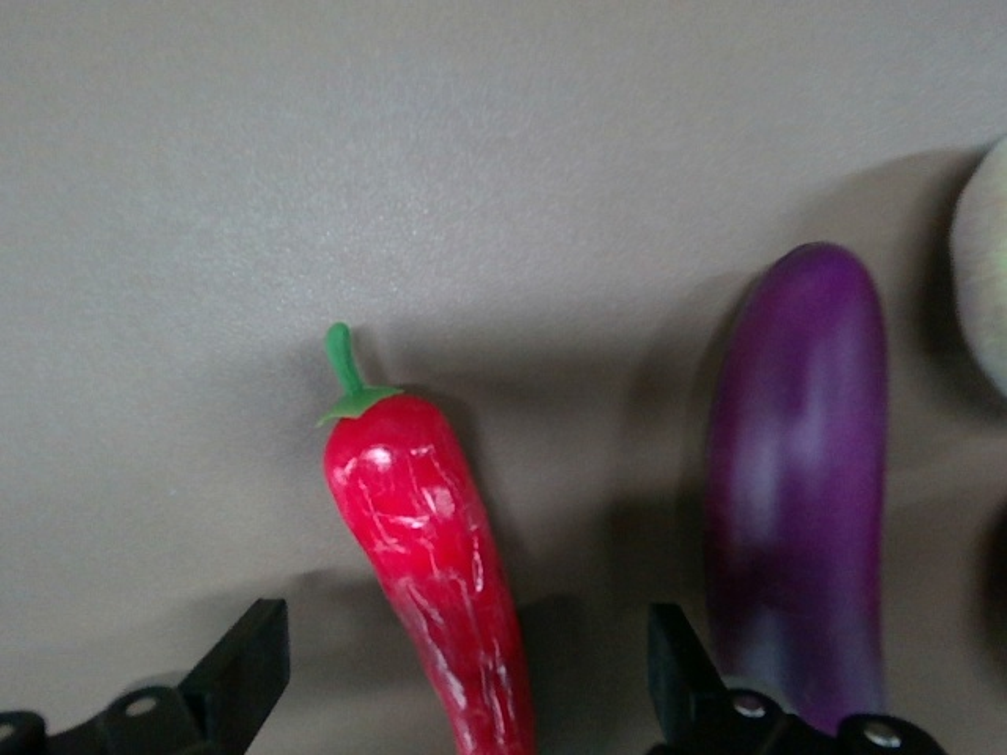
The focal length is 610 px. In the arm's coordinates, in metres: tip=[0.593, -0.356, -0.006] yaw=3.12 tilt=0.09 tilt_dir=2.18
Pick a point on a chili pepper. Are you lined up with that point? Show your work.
Chili pepper: pixel (428, 568)
Where the gripper would land: (470, 614)
Offset right in the picture ≈ -0.009 m
Offset up in the picture ≈ 0.024 m
Picture right, in the arm's axes = (cos(yaw), sin(yaw)) = (cos(3.12), sin(3.12)) = (-1.000, 0.022)
Picture up, in the arm's axes = (-sin(yaw), cos(yaw)) = (-0.022, -1.000)
Move = offset right × picture right + offset up × picture up = -0.009 × (-1.000, 0.022) + 0.024 × (-0.022, -1.000) = (0.008, -0.024) m
New position = tip + move = (0.593, -0.356) + (0.008, -0.024) = (0.601, -0.380) m
Length of the move = √(0.008² + (-0.024)²) = 0.025 m
Lined up (within 0.02 m)? 0.025 ≥ 0.02, so no
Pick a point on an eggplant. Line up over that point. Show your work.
Eggplant: pixel (795, 474)
Where the gripper would land: (470, 614)
Offset right in the picture ≈ 0.072 m
Offset up in the picture ≈ 0.047 m
Picture right, in the arm's axes = (cos(yaw), sin(yaw)) = (cos(3.12), sin(3.12)) = (-1.000, 0.022)
Picture up, in the arm's axes = (-sin(yaw), cos(yaw)) = (-0.022, -1.000)
Move = offset right × picture right + offset up × picture up = 0.072 × (-1.000, 0.022) + 0.047 × (-0.022, -1.000) = (-0.073, -0.045) m
New position = tip + move = (0.593, -0.356) + (-0.073, -0.045) = (0.520, -0.401) m
Length of the move = √((-0.073)² + (-0.045)²) = 0.086 m
Lined up before moving (within 0.02 m)? 0.086 ≥ 0.02, so no
